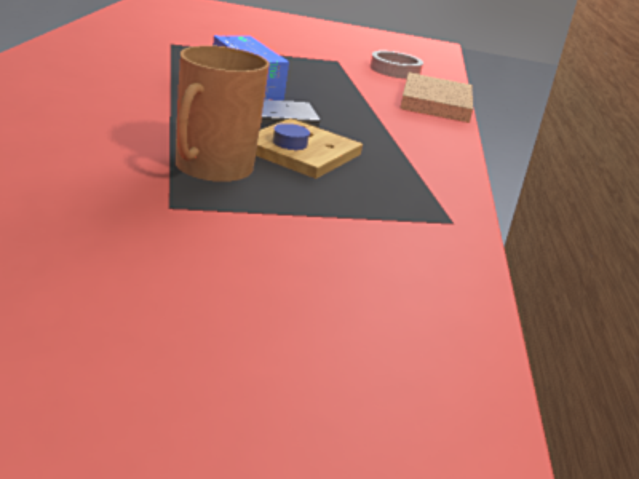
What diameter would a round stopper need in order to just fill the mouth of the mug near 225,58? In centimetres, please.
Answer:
about 8.7 centimetres
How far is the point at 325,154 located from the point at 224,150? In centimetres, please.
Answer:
about 14.1 centimetres
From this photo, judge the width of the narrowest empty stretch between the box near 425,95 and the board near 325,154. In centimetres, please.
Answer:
about 21.8 centimetres
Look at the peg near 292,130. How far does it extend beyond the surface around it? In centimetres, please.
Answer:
about 1.7 centimetres
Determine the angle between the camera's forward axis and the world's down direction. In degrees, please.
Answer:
about 62 deg
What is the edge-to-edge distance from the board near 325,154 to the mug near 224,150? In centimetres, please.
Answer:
about 1.5 centimetres
